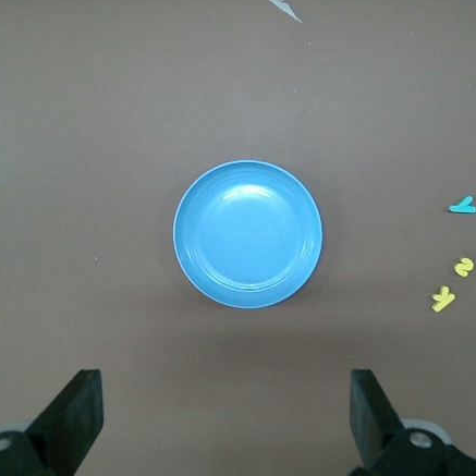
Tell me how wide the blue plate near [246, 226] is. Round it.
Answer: 20 cm.
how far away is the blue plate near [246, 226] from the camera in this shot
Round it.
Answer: 57 cm.
